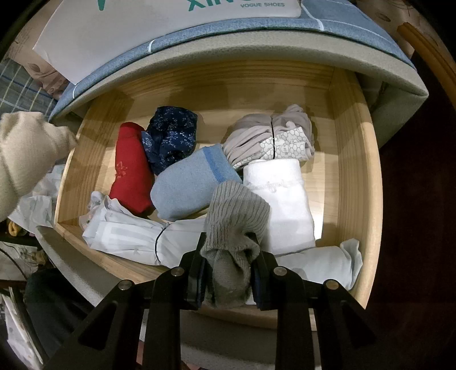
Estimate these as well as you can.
Q1. For the grey ribbed sock, is its width over 20 millimetres? Reply YES or NO.
A1. YES

Q2. How far does the grey ribbed sock lie from the point of view of this shot?
A2. 114 millimetres

